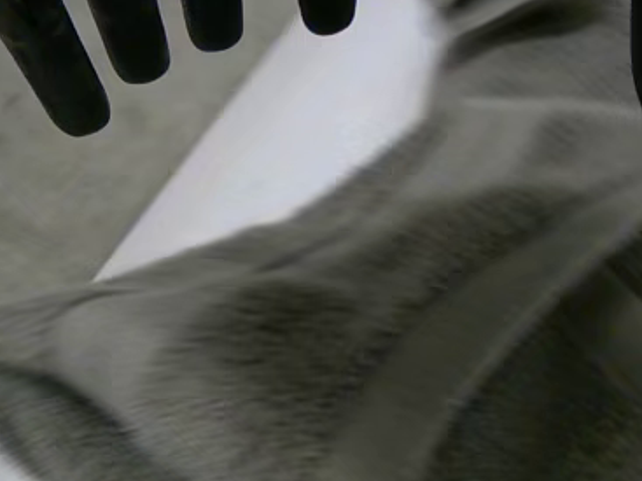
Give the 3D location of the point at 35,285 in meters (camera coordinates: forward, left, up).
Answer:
(0.675, 0.279, -0.045)

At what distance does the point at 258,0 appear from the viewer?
2.768 feet

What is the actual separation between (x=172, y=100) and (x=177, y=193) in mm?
133

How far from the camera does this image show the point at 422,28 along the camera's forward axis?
50.0 cm

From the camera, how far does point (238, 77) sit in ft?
2.698

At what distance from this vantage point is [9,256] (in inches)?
26.15

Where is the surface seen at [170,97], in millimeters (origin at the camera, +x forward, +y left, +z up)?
(770, 166, 158)

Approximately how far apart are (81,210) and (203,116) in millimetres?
179

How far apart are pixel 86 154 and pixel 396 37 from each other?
35.8 cm

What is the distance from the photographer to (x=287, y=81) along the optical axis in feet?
2.212

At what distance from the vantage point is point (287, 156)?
51.9 centimetres

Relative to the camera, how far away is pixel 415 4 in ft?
1.808

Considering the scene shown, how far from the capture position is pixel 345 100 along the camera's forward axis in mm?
514

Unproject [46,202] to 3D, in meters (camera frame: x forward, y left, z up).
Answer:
(0.687, 0.272, 0.038)

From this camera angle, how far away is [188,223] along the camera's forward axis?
0.587m
